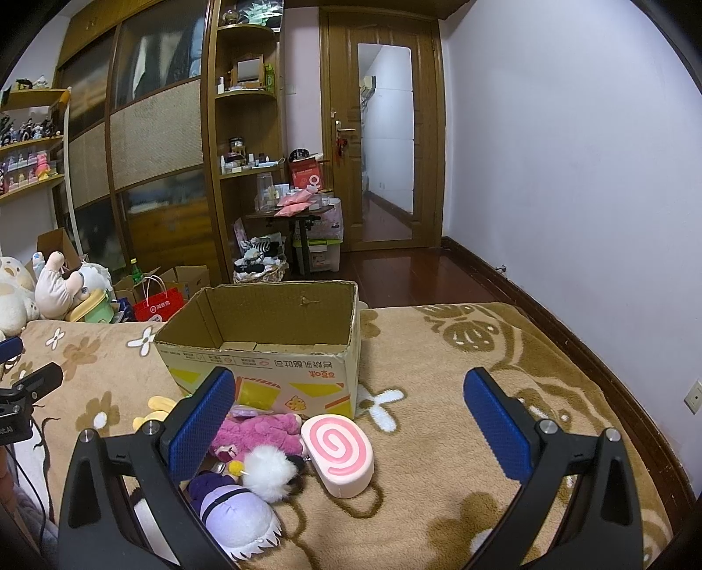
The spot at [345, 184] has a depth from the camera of 1837 mm.
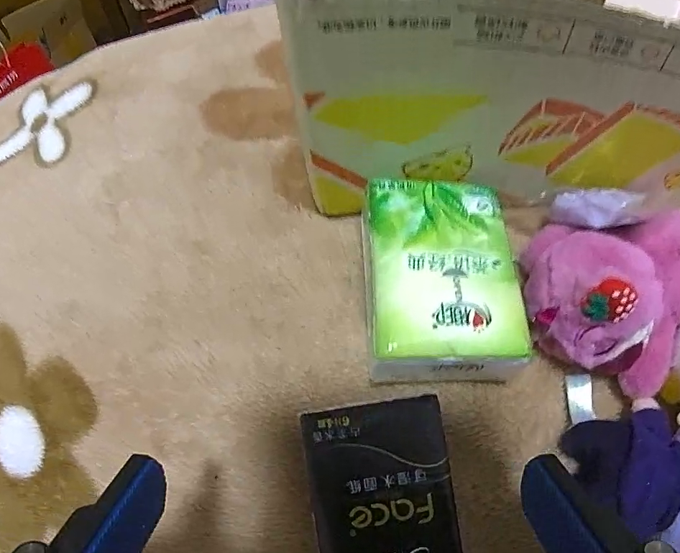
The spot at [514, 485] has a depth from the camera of 138 mm.
